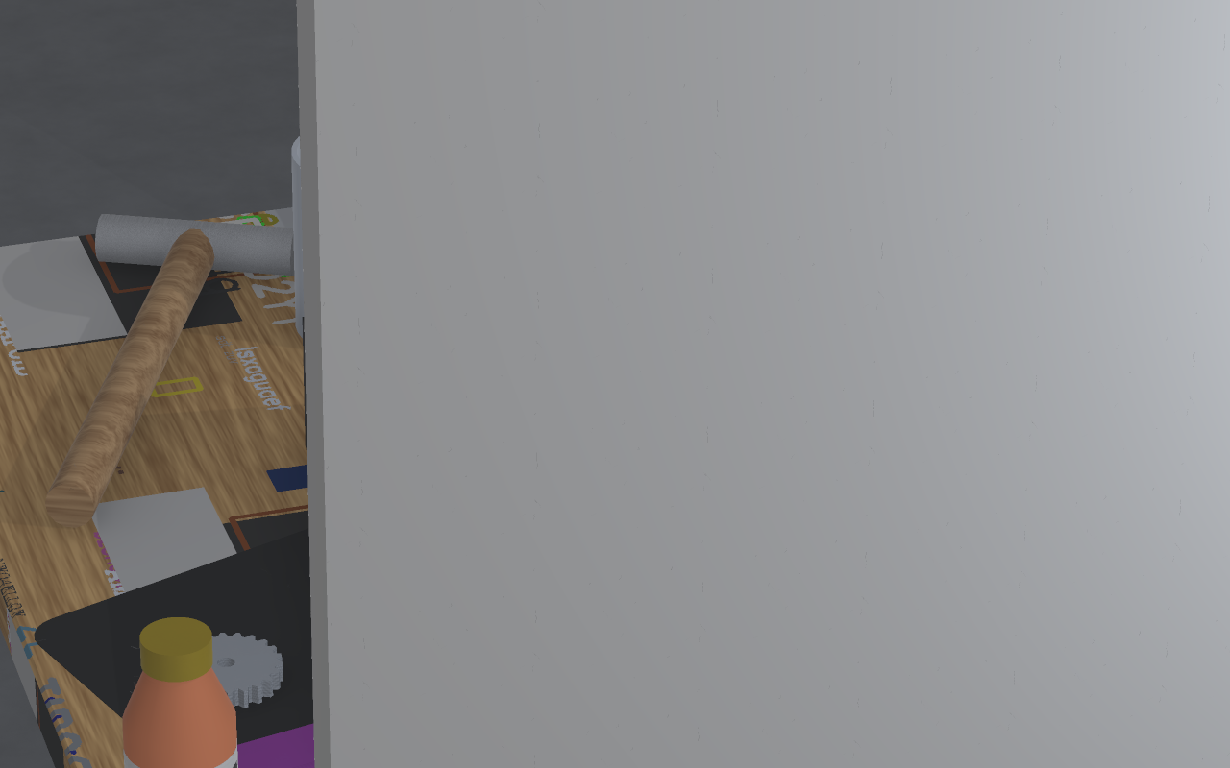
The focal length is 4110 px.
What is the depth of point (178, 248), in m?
2.255
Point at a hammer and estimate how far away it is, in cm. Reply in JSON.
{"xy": [153, 334], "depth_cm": 216.7}
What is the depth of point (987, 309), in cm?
128.7
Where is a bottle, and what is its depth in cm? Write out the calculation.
Location: (179, 702)
Endpoints: (133, 692), (225, 692)
Apparent size = 225 - 133 = 92 px
Physical size ≈ 3.8 cm
Distance = focal length * physical size / apparent size = 4110 * 3.8 / 92 = 169.8 cm
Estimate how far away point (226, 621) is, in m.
1.964
